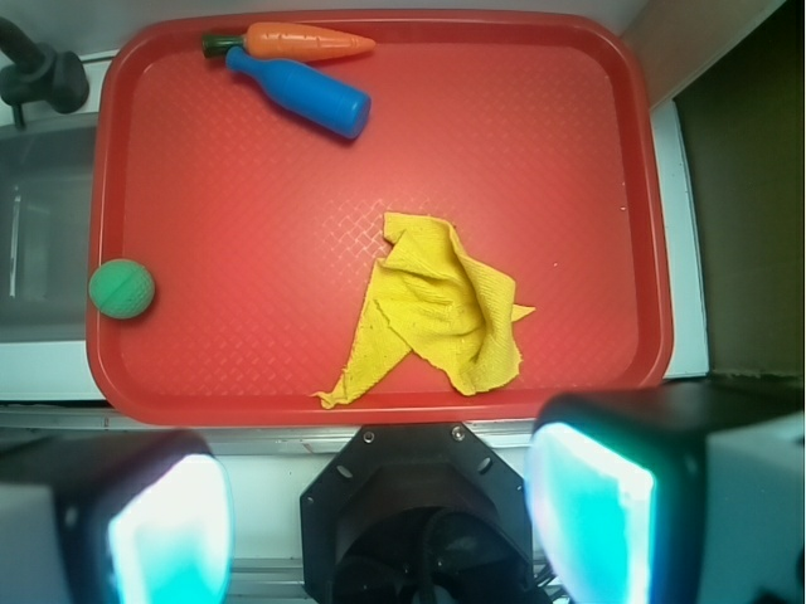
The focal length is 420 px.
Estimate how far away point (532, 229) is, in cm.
29.8
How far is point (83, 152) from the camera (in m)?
0.304
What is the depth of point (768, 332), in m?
0.247
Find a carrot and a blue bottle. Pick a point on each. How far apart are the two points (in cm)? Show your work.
Carrot: at (267, 40), depth ≈ 28.6 cm
Blue bottle: at (309, 93), depth ≈ 27.8 cm
Gap across the image ≈ 5.5 cm
Depth gap = 28.6 - 27.8 = 0.8 cm
Total distance = √(gap across the image² + depth gap²) = √(5.5² + 0.8²) = 5.6 cm
